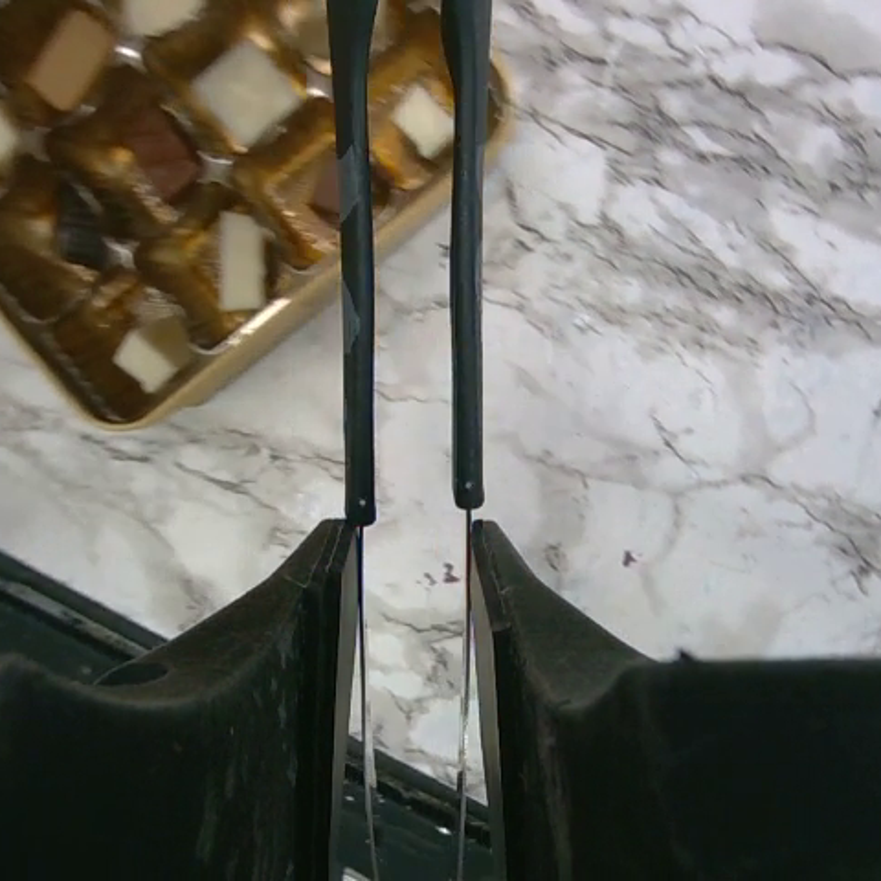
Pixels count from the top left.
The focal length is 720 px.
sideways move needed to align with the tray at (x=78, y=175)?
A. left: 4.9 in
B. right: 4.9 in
A

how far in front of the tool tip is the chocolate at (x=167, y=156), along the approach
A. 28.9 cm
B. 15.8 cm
B

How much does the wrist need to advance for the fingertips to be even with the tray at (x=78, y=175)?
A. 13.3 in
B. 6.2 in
B

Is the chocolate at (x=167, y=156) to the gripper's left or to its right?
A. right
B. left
B

